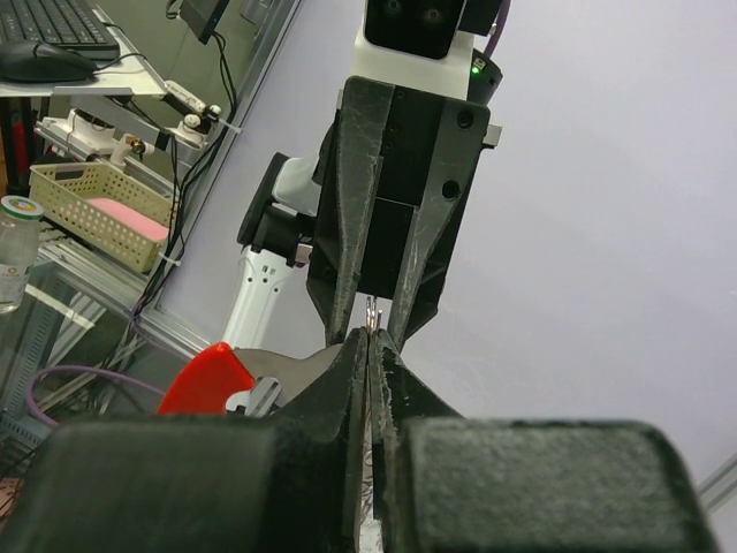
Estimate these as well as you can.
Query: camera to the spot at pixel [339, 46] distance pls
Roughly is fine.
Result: around 67cm
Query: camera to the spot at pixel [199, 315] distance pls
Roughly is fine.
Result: around 84cm
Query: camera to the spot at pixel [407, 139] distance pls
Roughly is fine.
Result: around 20cm
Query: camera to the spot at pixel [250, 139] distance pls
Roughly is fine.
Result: around 73cm
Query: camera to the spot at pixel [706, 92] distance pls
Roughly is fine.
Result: around 63cm
